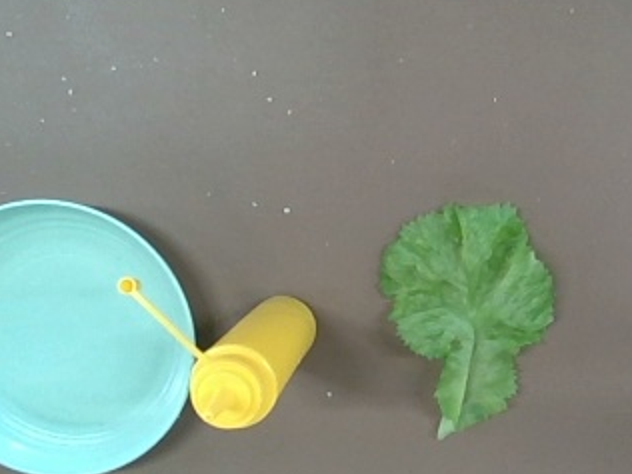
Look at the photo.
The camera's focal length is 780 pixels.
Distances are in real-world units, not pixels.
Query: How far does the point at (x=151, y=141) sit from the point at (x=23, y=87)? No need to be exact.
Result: 95 millimeters
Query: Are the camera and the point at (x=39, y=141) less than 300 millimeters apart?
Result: nope
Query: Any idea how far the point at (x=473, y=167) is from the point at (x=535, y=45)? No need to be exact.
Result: 93 millimeters
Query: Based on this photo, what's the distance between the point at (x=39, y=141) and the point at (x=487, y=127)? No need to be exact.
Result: 313 millimeters
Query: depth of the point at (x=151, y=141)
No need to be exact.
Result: 567 millimeters
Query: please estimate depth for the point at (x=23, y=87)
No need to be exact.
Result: 578 millimeters
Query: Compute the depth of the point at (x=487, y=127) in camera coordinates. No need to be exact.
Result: 527 millimeters
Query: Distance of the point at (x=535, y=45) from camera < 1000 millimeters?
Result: yep
